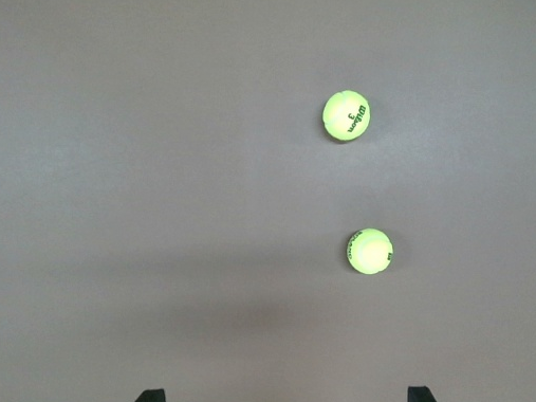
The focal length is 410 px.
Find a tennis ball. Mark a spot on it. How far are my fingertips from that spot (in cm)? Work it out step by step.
Where the fingertips would meet: pixel (287, 395), depth: about 16.4 cm
Tennis ball: pixel (346, 111), depth: about 56.3 cm
Ahead = object depth - fingertip depth = 56.3 - 16.4 = 39.9 cm
Right of the fingertips: about 5.5 cm
Down from the fingertips: about -24.5 cm
Total distance = sqrt(ahead^2 + right^2 + down^2) = sqrt(39.9^2 + 5.5^2 + (-24.5)^2) = 47.1 cm
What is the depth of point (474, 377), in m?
0.682
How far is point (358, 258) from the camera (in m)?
0.599
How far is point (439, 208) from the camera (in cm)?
64.1
